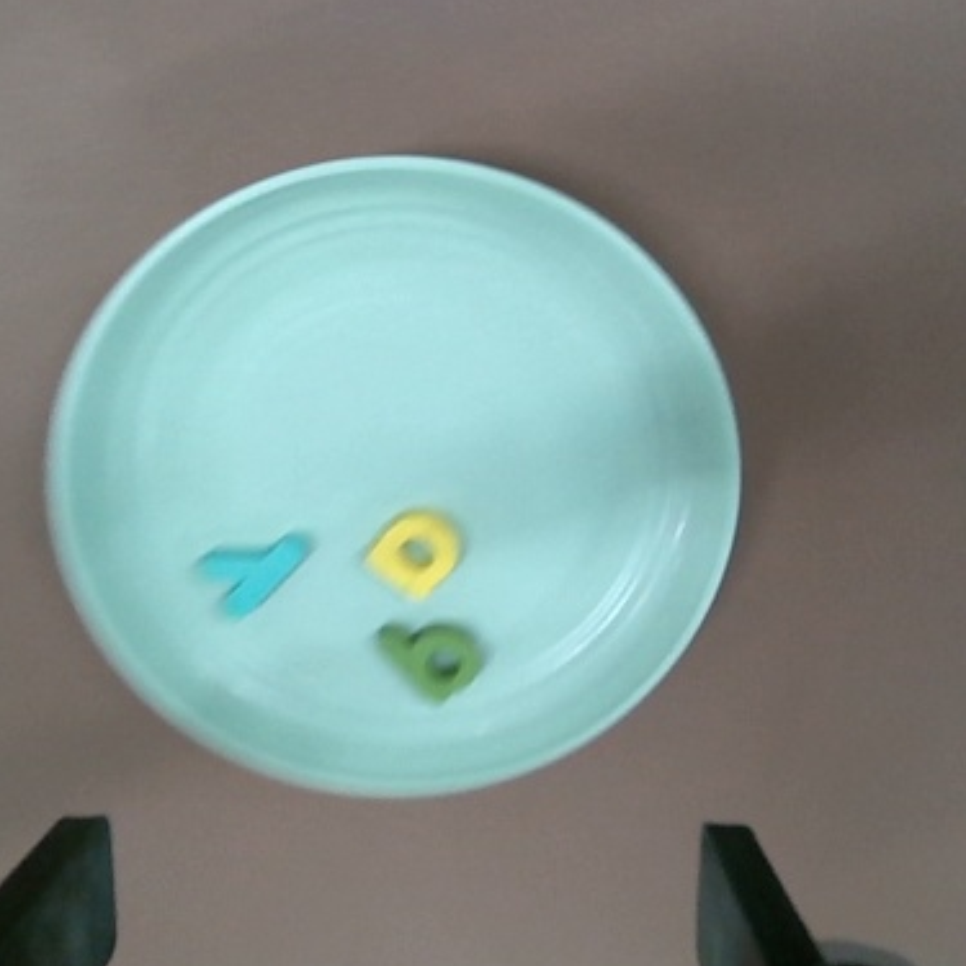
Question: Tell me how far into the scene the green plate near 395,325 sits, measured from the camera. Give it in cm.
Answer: approximately 29.1 centimeters

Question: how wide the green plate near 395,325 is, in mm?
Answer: approximately 200 millimeters

